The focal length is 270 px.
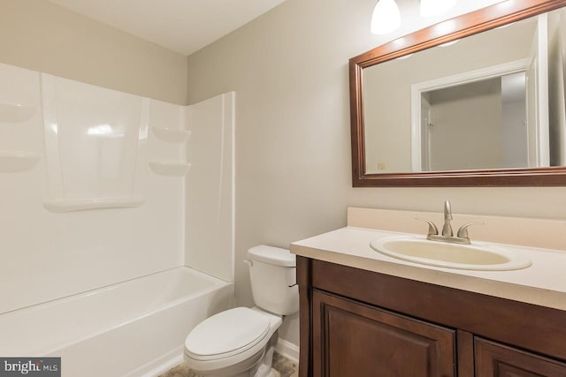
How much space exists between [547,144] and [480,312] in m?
0.76

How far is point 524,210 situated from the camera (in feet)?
3.49

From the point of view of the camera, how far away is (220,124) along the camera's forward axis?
2.23 meters

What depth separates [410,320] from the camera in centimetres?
83

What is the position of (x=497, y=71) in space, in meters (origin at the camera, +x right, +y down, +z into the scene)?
(0.90, -0.49, 1.12)

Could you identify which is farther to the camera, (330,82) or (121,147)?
(121,147)

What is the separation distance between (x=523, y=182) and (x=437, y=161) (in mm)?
322

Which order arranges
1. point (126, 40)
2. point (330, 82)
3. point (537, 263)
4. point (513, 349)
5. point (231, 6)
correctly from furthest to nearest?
point (126, 40) → point (231, 6) → point (330, 82) → point (537, 263) → point (513, 349)

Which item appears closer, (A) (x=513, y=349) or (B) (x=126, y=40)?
(A) (x=513, y=349)

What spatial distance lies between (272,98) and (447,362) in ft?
5.60

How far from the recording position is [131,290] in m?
2.17

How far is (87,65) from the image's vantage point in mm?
2051

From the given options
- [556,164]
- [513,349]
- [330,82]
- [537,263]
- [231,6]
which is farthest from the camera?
[231,6]

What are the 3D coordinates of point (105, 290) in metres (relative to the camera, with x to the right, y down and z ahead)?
(-1.36, 0.78, 2.04)

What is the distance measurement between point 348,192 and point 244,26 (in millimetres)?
1578

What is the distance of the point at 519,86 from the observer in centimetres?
109

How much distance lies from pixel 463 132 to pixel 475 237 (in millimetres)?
465

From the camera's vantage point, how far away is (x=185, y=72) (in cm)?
265

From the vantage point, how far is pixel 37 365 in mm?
1337

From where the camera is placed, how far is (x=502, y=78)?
111cm

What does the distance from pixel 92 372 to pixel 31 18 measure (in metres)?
2.28

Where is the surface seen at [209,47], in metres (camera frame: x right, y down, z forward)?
(-0.67, -1.28, 2.41)

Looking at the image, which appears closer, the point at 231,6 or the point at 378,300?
the point at 378,300
